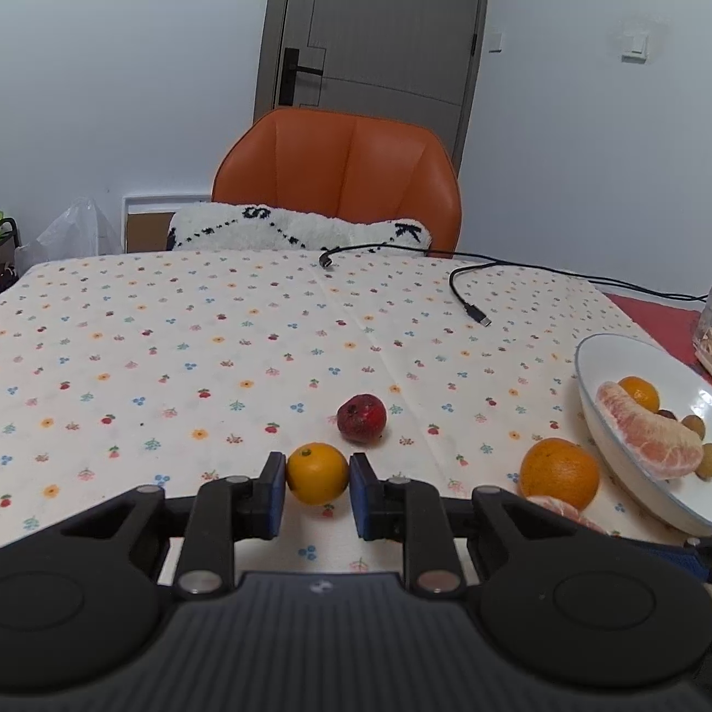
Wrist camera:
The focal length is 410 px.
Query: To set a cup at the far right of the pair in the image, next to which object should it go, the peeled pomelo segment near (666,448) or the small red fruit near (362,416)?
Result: the peeled pomelo segment
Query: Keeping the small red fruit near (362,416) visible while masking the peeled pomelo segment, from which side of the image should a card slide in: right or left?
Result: right
